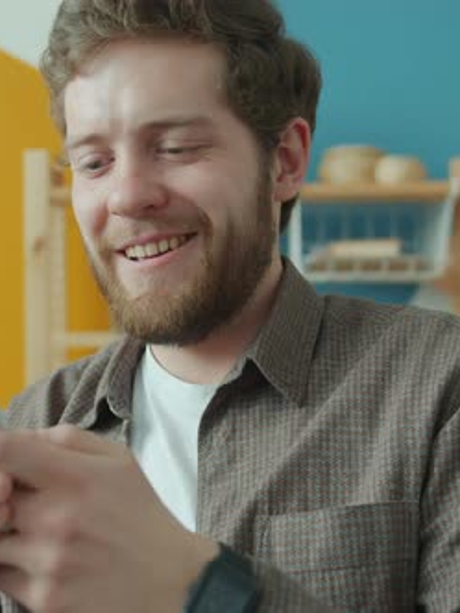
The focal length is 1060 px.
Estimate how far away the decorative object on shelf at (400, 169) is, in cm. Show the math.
Edge pixels: (374, 170), (426, 170)
Real size ~ 12.4 cm
Size in pixels = 426 - 374 = 52 px
Depth = focal length * real size / size in pixels = 1060 * 12.4 / 52 = 252.8 cm
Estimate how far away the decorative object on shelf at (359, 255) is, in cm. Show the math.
Edge pixels: (306, 256), (402, 252)
Real size ~ 23.0 cm
Size in pixels = sqrt((402 - 306)**2 + (256 - 252)**2) = 96 px
Depth = focal length * real size / size in pixels = 1060 * 23.0 / 96 = 254.0 cm
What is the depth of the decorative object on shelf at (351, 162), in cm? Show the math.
Edge pixels: (319, 164), (377, 164)
Real size ~ 14.2 cm
Size in pixels = 377 - 319 = 58 px
Depth = focal length * real size / size in pixels = 1060 * 14.2 / 58 = 259.5 cm
